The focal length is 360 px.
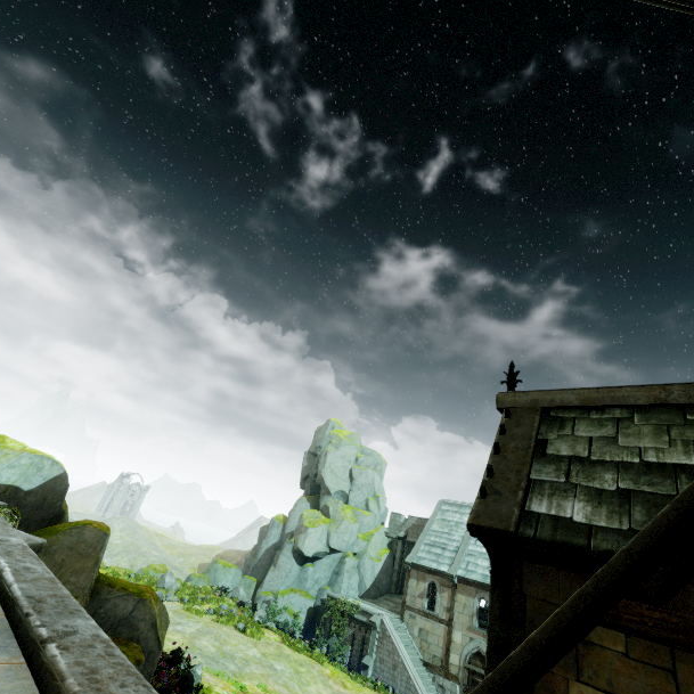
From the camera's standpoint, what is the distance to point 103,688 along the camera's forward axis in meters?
2.81

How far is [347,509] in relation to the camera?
3689cm

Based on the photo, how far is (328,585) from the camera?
3297 cm

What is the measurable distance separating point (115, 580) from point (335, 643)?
22179mm

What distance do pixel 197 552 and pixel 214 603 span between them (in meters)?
48.2

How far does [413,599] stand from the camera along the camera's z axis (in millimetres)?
28551

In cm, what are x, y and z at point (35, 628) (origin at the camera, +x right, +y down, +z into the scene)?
(-296, 269, 350)

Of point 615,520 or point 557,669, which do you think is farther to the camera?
point 615,520

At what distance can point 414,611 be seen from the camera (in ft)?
92.1

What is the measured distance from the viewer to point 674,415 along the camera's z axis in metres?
6.32

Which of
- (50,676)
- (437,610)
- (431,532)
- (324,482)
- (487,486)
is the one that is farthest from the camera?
(324,482)

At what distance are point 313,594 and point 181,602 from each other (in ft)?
39.3

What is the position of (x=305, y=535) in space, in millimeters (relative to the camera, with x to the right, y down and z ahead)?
(-3717, 17328, 33525)

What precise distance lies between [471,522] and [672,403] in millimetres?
4168

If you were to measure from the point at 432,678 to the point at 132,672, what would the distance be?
100ft

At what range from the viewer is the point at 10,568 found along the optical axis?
16.4ft

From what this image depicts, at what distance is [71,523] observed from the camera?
481 inches

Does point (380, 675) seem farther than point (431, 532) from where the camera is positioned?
No

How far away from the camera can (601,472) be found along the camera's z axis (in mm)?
5997

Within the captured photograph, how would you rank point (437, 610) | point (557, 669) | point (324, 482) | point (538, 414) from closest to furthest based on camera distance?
point (557, 669)
point (538, 414)
point (437, 610)
point (324, 482)

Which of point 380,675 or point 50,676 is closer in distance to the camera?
point 50,676

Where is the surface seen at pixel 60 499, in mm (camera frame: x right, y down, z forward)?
(-10123, 5441, 12974)

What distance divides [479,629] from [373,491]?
16418mm
